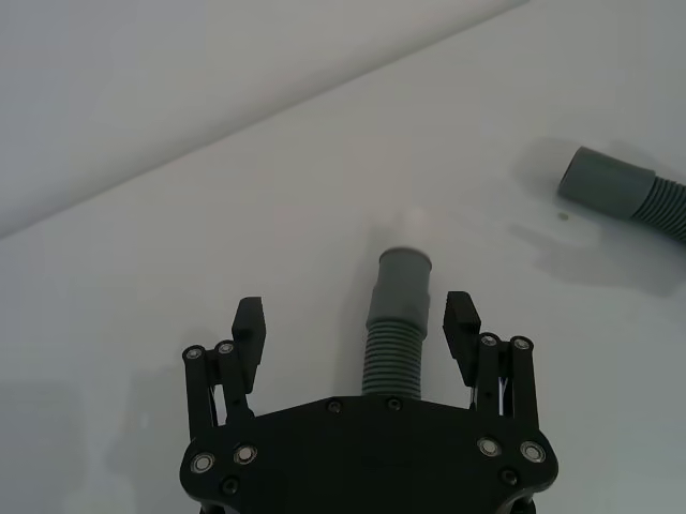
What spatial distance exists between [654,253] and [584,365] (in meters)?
0.10

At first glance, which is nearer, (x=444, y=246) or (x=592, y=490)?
(x=592, y=490)

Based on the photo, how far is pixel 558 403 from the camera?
0.613 feet

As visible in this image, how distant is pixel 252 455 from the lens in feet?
0.30

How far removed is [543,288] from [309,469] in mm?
182

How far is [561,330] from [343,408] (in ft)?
0.51

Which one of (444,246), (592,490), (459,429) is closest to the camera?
(459,429)

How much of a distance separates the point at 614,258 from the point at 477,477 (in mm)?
206

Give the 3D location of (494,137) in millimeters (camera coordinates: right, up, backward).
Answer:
(107, 85, -295)

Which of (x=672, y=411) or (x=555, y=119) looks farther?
(x=555, y=119)

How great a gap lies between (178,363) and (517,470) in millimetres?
175

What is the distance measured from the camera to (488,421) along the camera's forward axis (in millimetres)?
102

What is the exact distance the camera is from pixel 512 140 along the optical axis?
294mm

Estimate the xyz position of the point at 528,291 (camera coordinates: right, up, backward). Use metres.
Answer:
(0.100, -0.018, -0.225)

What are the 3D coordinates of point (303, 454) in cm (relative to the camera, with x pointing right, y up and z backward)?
(-0.8, -4.3, -9.2)

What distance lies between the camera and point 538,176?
0.28 metres

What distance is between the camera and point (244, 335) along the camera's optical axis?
15.3cm

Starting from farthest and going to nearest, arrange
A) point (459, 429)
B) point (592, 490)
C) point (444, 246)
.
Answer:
point (444, 246) > point (592, 490) > point (459, 429)

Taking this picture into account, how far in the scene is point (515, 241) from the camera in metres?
0.24

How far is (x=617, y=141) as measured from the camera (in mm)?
301

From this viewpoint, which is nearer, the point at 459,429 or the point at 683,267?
the point at 459,429

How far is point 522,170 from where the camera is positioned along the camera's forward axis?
0.910ft
